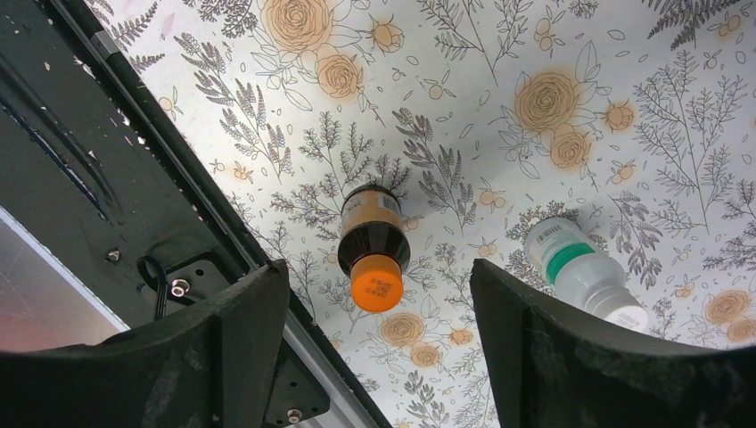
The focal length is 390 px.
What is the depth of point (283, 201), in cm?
28.7
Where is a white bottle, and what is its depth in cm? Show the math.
Location: (584, 274)
Edges: (531, 230), (643, 329)
Span in pixels = sqrt((643 - 531)^2 + (329 - 230)^2) = 149 px
True span: about 10.1 cm
Depth = focal length * true span / span in pixels = 390 * 10.1 / 149 = 26.4 cm
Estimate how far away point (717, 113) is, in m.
0.273
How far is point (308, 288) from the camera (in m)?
0.323
